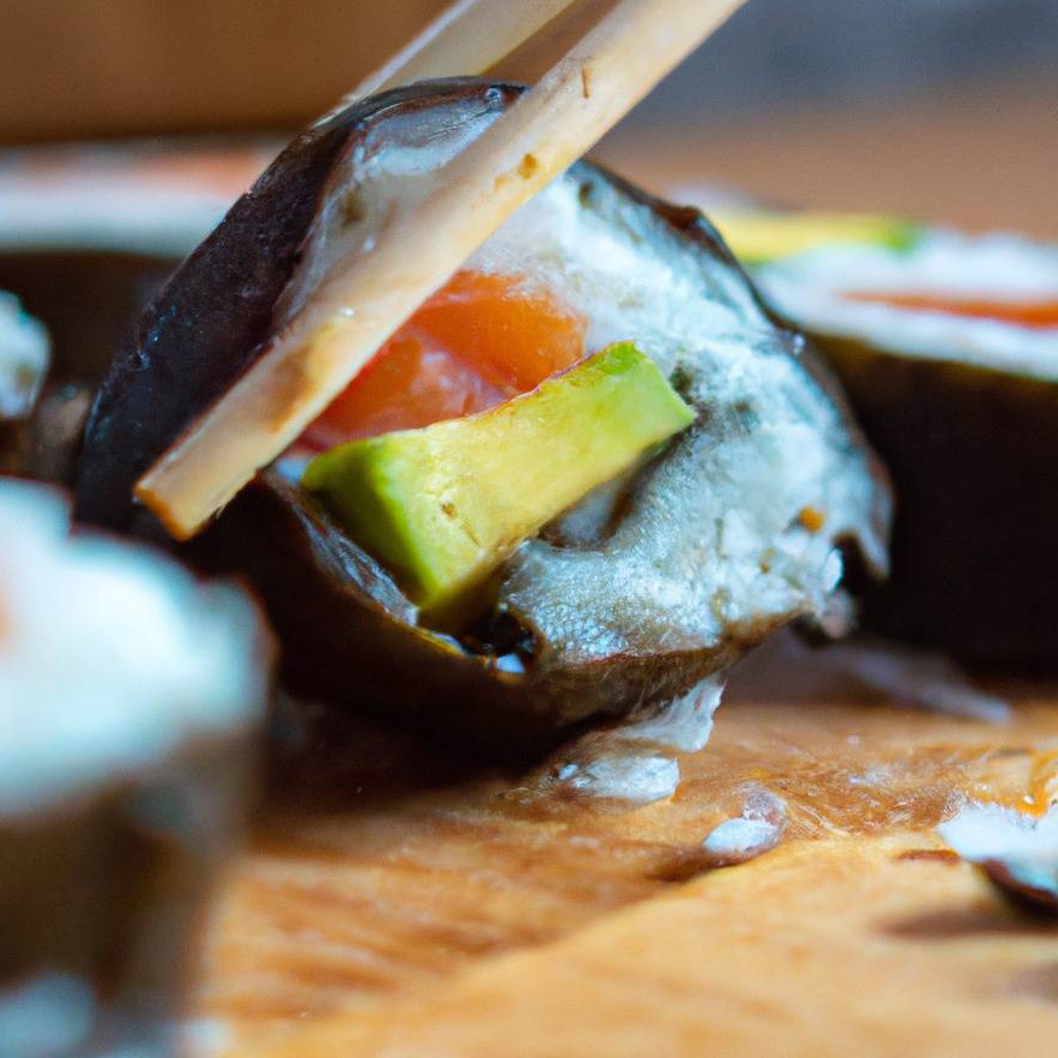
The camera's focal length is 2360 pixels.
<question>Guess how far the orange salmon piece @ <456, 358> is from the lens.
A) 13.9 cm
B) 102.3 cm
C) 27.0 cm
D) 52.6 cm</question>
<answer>A</answer>
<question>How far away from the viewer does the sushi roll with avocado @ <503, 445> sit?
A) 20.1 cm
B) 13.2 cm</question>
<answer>B</answer>
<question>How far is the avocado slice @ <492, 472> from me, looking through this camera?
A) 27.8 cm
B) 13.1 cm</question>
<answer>B</answer>
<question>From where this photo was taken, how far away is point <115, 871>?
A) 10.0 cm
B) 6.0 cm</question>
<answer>A</answer>
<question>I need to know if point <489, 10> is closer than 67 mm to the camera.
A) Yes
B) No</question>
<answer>B</answer>
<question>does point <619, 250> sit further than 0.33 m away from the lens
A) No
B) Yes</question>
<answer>A</answer>
